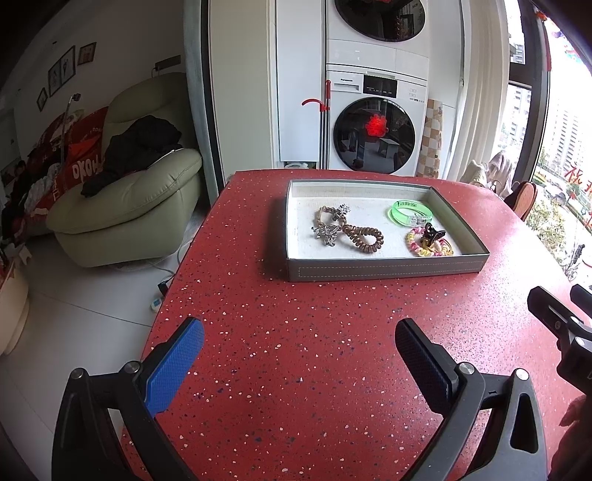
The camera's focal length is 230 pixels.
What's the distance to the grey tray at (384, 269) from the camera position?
From the viewpoint of this photo, the grey tray at (384, 269) is 251 mm away.
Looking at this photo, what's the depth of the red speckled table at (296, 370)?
Along the camera's viewing axis, the red speckled table at (296, 370) is 187 mm out.
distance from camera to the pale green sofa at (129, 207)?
In camera coordinates, the pale green sofa at (129, 207) has a depth of 732 mm.
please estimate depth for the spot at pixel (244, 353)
The distance between the lens and the spot at pixel (244, 353) is 200 mm.
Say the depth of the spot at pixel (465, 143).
The image puts the spot at pixel (465, 143) at a depth of 940 mm.
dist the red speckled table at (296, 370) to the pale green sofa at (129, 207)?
The direct distance between the red speckled table at (296, 370) and the pale green sofa at (129, 207) works out to 924 mm.
